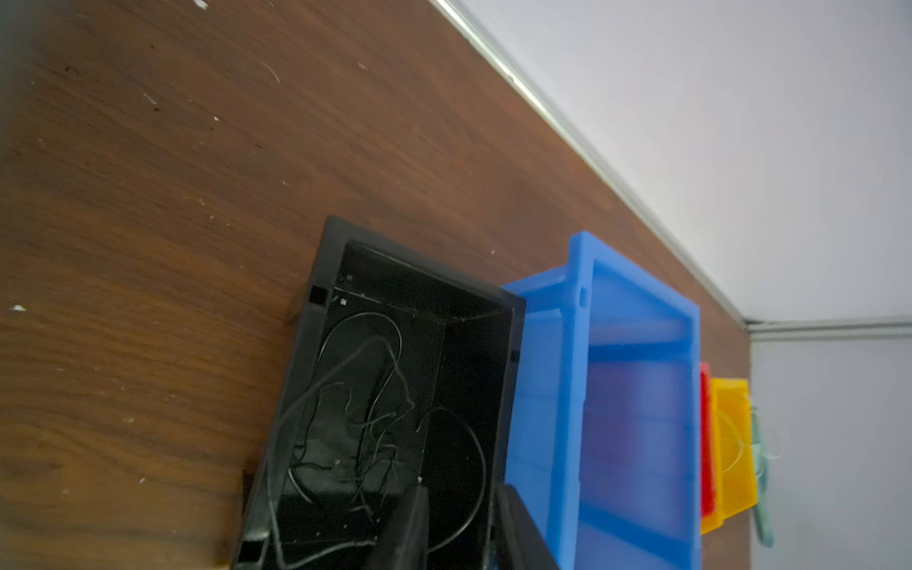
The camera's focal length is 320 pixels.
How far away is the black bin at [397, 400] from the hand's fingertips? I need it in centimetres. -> 13.8 cm, roughly.
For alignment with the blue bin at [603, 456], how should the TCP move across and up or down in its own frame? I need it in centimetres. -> Aligning the claw with the blue bin at [603, 456] in the gripper's own frame takes 12.9 cm to the right and 14.6 cm down.
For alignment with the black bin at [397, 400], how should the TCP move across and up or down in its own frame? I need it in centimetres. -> Move the gripper 4.2 cm to the left and 6.8 cm down.
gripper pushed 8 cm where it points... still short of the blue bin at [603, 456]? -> yes
